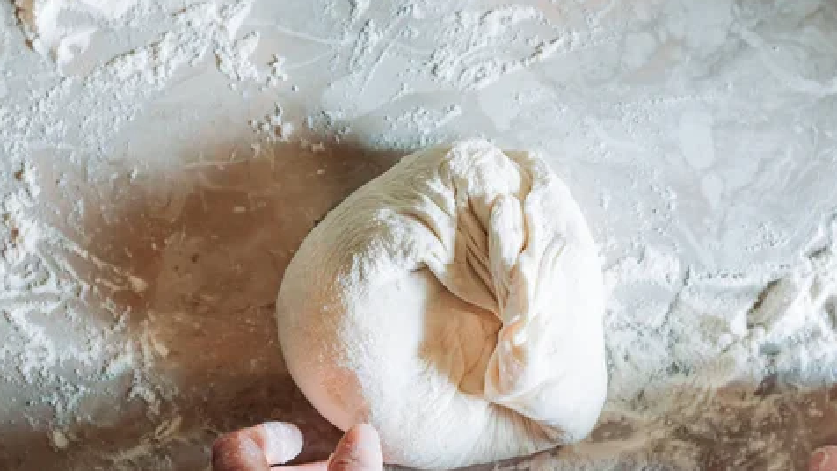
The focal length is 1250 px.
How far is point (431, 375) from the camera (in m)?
0.617
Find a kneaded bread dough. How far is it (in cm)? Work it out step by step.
Location: (451, 310)
Endpoints: (278, 303), (602, 317)
Apparent size = √((602 - 278)² + (317 - 303)²) = 324 px
Actual size ≈ 15.8 cm
Distance from the camera = focal length · actual size / apparent size = 1250 · 15.8 / 324 = 61.0 cm
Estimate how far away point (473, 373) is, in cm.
62.3
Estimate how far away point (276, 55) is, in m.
0.675
